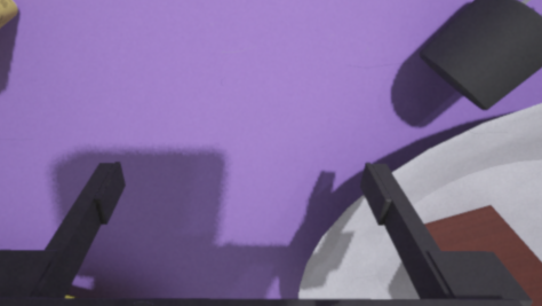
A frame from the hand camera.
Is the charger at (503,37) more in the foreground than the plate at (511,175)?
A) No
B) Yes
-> B
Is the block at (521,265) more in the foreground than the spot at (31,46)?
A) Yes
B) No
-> B
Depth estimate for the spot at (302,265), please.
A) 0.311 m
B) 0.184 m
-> B
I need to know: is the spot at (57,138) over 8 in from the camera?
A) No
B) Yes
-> A
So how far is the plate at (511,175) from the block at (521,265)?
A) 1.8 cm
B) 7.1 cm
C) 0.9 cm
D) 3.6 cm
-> D
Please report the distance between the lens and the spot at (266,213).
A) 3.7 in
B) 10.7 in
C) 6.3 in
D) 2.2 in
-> C
